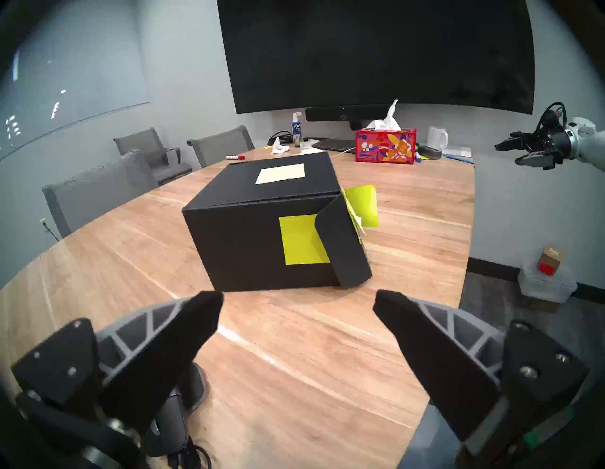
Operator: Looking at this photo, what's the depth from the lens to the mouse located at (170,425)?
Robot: Its depth is about 17.5 centimeters.
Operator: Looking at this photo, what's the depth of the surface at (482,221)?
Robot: Its depth is about 116.0 centimeters.
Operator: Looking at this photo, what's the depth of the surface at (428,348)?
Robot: Its depth is about 7.2 centimeters.
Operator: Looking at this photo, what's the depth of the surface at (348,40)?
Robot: Its depth is about 96.4 centimeters.
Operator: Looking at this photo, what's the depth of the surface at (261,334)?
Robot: Its depth is about 30.0 centimeters.
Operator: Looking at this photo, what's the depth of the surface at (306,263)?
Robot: Its depth is about 33.4 centimeters.
